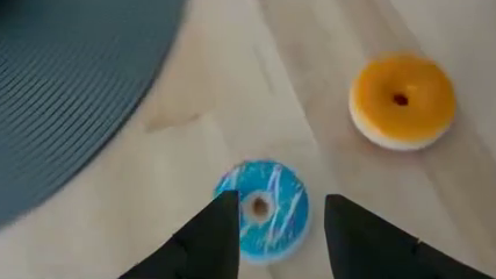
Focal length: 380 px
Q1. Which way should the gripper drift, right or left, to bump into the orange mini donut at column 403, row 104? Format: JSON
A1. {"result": "right"}

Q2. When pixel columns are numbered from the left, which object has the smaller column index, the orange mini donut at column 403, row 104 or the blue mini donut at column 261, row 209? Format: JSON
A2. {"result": "the blue mini donut"}

